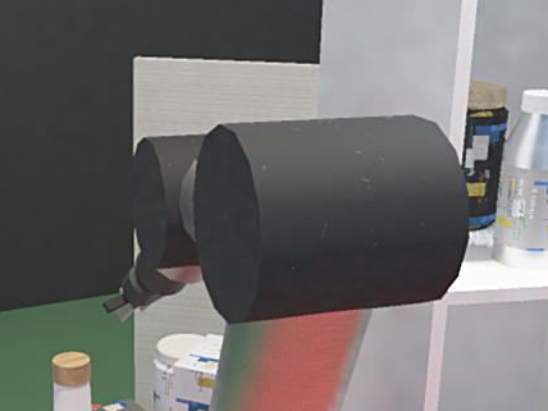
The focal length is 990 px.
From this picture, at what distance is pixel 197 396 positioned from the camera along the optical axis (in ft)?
3.086

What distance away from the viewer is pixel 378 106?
79.6 centimetres

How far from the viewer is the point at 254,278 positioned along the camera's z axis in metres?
0.458

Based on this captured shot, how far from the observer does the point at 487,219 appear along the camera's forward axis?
85.4 centimetres

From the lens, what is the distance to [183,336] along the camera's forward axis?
115.4 centimetres

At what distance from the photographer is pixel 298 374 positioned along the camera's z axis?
1.720 ft

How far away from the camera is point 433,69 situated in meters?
0.698

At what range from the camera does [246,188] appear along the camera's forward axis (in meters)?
0.460

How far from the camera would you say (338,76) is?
2.893ft
